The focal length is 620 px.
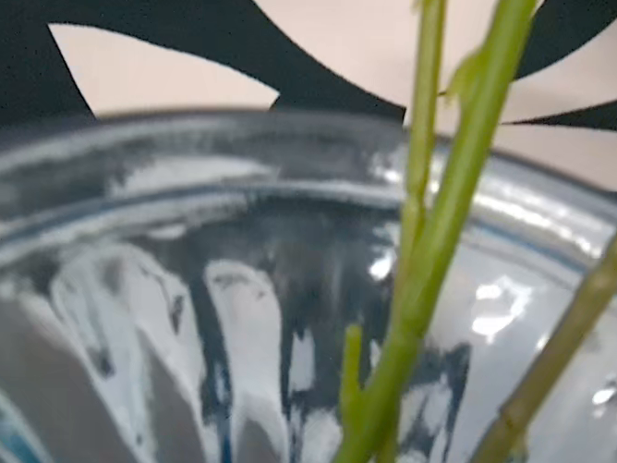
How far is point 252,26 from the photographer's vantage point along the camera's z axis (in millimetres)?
284

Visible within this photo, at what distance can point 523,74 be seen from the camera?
25.0cm

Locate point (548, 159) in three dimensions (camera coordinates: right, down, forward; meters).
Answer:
(0.096, -0.025, 0.256)

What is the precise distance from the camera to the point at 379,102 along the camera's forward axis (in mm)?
274

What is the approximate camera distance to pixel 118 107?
12.65 inches

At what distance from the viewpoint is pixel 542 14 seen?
242 millimetres

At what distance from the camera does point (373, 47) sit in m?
0.268

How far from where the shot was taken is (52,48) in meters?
0.324

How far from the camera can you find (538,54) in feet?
0.807

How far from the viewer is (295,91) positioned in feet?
0.936
